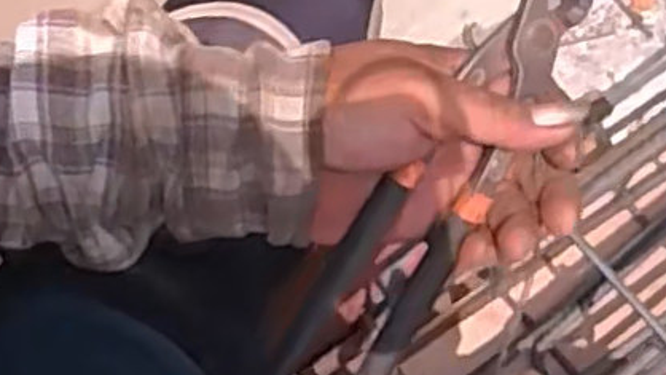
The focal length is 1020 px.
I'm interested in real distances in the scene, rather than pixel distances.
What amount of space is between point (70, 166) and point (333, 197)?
0.10 metres

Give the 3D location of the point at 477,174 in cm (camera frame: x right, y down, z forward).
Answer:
(6.0, -0.5, 42.4)

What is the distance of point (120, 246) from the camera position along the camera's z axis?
42.3cm

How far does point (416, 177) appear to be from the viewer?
419mm

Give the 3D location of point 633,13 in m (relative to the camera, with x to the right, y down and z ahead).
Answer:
(0.347, -0.201, 1.158)

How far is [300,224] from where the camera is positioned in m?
0.41

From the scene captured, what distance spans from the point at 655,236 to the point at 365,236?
0.63 meters

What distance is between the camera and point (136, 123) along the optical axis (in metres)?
0.39

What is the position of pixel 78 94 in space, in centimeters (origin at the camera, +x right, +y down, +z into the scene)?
(-9.6, -3.5, 39.7)

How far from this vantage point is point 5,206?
40.1 cm

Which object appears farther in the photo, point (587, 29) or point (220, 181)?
point (587, 29)

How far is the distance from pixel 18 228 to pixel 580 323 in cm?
68.3

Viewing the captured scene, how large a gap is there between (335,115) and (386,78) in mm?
24

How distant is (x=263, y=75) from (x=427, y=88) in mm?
62

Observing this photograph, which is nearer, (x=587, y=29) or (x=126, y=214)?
(x=126, y=214)

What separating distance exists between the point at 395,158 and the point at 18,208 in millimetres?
146

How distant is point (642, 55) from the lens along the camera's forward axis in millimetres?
1151

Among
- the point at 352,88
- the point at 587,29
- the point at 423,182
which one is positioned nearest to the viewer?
the point at 352,88

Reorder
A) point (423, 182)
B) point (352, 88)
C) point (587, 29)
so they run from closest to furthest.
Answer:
1. point (352, 88)
2. point (423, 182)
3. point (587, 29)

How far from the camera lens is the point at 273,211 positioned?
39.9 centimetres

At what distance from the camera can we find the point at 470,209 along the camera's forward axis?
0.42 metres

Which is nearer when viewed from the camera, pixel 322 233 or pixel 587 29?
pixel 322 233

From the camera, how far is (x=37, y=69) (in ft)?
1.29
